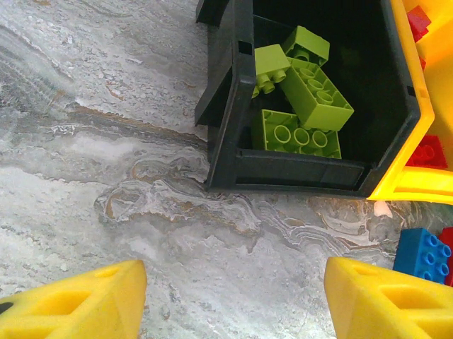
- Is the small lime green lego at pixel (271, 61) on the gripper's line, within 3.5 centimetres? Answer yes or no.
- no
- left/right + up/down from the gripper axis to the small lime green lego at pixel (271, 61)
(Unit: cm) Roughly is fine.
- 3 centimetres right, 6 centimetres up
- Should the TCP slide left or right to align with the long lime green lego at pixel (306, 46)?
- right
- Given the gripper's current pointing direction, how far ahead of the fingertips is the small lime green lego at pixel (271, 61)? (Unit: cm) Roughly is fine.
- 14 centimetres
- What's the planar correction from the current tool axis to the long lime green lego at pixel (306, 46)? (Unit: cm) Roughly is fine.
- 6 centimetres right, 7 centimetres up
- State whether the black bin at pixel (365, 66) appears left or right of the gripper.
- right
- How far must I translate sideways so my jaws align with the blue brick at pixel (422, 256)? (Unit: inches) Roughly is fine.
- 6 inches right
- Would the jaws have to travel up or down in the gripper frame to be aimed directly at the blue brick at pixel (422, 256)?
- down
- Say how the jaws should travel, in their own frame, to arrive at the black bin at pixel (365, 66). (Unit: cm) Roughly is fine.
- 9 centimetres right, 5 centimetres up, 14 centimetres forward
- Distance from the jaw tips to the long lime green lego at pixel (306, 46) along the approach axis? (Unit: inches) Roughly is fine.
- 6 inches
